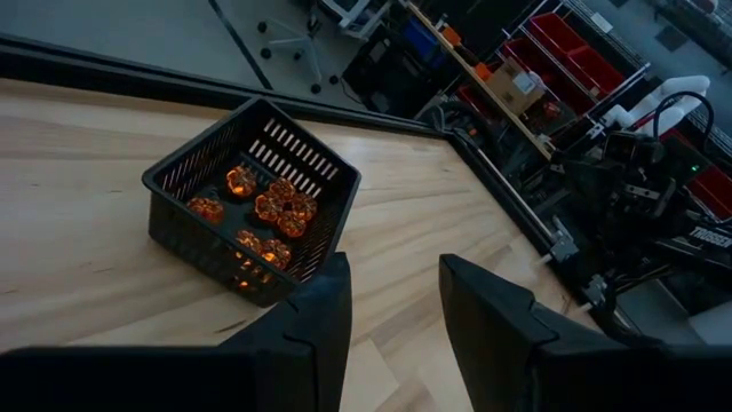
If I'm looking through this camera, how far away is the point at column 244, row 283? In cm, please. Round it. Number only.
23

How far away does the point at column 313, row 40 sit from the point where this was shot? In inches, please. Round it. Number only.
126

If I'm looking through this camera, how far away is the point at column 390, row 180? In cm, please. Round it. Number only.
50

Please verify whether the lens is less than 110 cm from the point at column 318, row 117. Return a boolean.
true

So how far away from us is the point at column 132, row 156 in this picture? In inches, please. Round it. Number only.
10

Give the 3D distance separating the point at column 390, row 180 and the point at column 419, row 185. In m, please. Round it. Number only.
0.07

